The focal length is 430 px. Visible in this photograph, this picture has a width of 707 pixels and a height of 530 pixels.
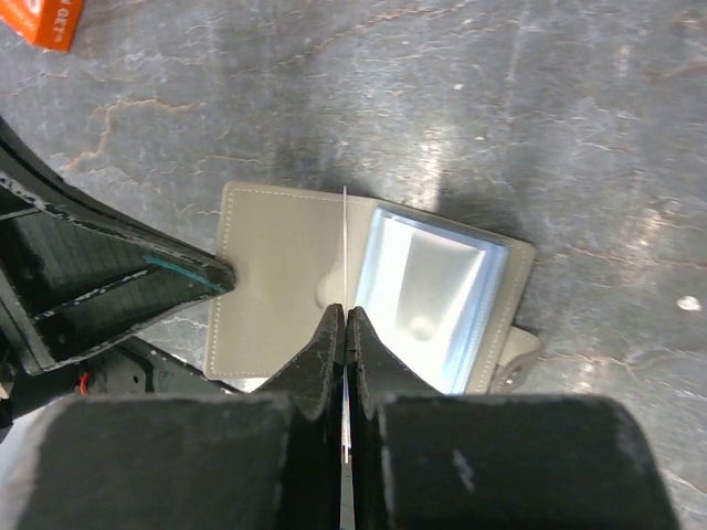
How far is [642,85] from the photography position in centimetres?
17.0

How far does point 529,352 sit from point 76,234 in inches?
8.13

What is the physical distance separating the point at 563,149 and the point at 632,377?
10.7 centimetres

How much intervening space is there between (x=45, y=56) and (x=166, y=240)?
0.808ft

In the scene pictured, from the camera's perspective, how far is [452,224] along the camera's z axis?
0.214 m

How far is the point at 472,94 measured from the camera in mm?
198

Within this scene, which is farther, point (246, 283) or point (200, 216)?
point (200, 216)

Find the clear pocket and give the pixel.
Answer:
[425, 293]

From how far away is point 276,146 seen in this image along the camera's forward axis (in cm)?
25.0

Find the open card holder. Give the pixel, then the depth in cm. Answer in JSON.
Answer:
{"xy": [276, 276], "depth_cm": 21.8}

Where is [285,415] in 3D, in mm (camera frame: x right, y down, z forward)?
(-5, 12, 35)

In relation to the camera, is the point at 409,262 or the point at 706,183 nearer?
the point at 706,183

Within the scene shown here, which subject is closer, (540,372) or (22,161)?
(22,161)

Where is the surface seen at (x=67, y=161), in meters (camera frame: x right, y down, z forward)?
(-0.223, -0.082, 0.337)

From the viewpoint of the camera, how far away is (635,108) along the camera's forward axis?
0.172 meters

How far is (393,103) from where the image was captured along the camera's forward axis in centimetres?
21.5

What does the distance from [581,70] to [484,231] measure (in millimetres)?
78

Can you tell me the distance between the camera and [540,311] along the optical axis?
20.5cm

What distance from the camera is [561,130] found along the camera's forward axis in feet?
0.609
